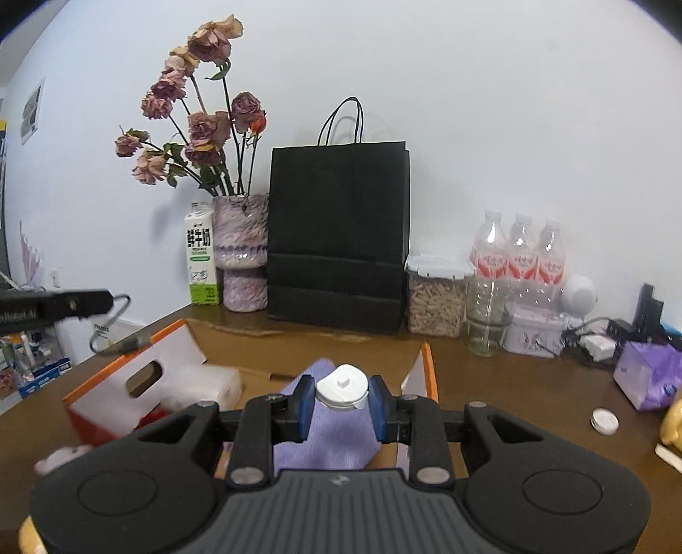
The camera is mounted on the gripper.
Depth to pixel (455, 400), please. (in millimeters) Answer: 368 mm
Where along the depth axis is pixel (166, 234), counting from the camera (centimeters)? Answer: 79.2 cm
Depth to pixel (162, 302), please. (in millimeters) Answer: 876 mm
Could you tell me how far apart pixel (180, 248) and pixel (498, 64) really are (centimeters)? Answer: 89.9 cm
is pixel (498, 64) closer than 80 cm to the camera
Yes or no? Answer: Yes
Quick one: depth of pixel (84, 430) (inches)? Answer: 8.0 in
